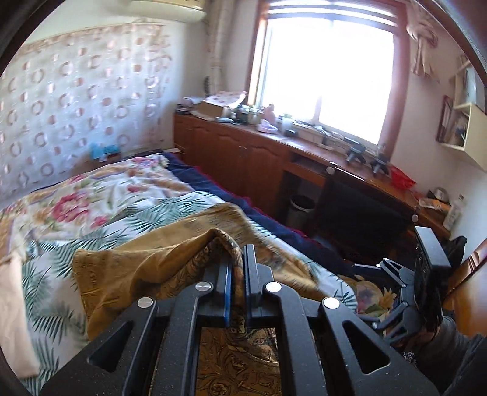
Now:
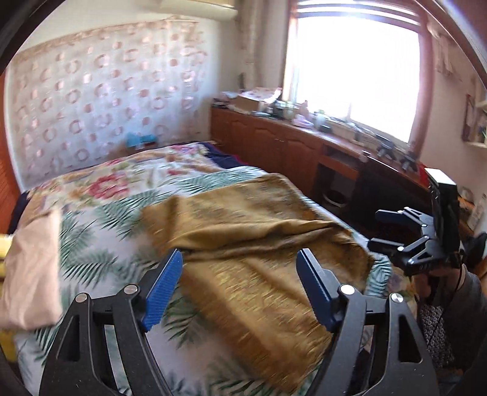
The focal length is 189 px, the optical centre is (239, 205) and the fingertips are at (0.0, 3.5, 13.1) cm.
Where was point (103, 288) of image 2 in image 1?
[67, 343]
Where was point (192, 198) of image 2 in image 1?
[137, 240]
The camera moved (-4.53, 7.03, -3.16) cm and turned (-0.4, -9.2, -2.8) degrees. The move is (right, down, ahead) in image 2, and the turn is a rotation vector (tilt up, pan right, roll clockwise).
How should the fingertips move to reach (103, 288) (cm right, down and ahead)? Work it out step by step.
In image 1: (67, 343)
Lens distortion: too large to triangulate
Depth by eye ~ 19.5 cm
Right of the camera ~ -19.0 cm
Down from the camera ~ 11.7 cm
Offset = (right, down, depth) - fingertips = (-19.0, 11.7, 19.5) - (0.0, 3.5, 13.1) = (-19.0, 8.2, 6.4) cm
Would the fingertips close on that exact spot? no
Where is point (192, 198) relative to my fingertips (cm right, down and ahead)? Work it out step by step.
In image 1: (137, 240)
Lens distortion: too large to triangulate
Depth by eye ~ 36.3 cm
Right of the camera = (x - centre x) * depth / focal length = (192 - 239) * 36.3 / 189 = -9.0 cm
Down from the camera = (y - centre y) * depth / focal length = (198 - 205) * 36.3 / 189 = -1.3 cm
Offset = (right, down, depth) - fingertips = (-9.0, -1.3, 36.3) - (0.0, 3.5, 13.1) = (-9.0, -4.8, 23.2) cm
Would the fingertips close on that exact spot? no
